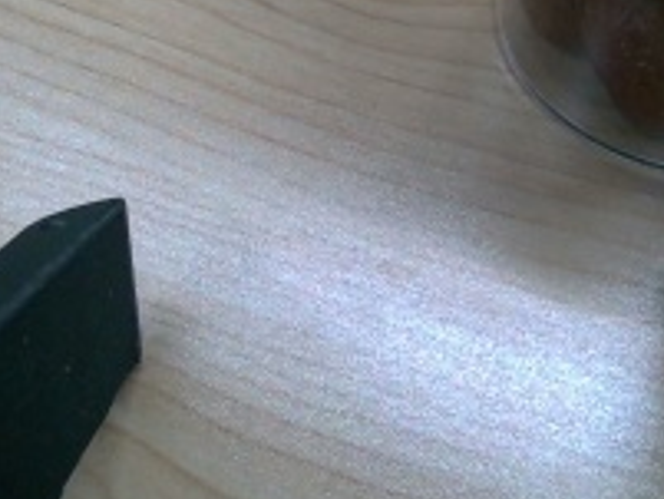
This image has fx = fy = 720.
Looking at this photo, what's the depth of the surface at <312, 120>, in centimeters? 15.2 centimeters.
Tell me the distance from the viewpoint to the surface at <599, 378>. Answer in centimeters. 12.7 centimeters.
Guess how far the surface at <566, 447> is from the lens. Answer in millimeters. 123 millimeters.
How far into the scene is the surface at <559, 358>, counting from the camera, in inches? 5.1 inches.
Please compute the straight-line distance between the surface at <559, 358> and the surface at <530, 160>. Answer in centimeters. 4.2 centimeters.
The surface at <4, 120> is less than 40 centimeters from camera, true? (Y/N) Y.
